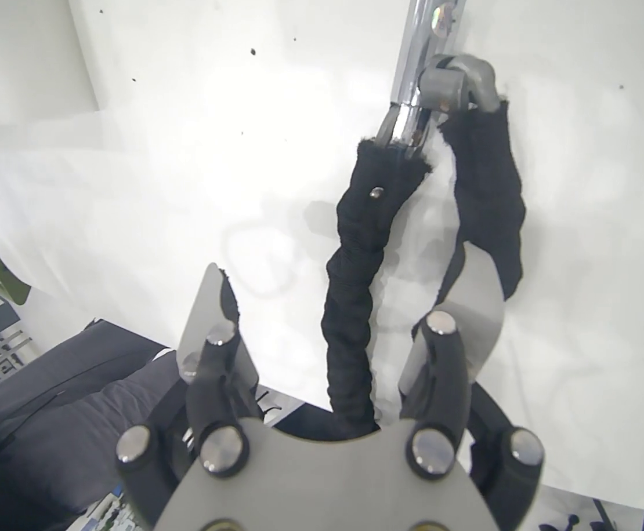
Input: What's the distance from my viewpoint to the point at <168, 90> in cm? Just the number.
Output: 15.5
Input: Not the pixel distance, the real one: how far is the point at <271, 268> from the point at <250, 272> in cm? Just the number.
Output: 2.1
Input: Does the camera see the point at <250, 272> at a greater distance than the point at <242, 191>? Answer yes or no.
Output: Yes
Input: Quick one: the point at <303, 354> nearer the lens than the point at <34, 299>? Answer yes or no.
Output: Yes
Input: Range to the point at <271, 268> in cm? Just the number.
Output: 19.8
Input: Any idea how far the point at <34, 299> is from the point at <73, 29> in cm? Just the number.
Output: 451.4
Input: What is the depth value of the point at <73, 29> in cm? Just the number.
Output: 15.6
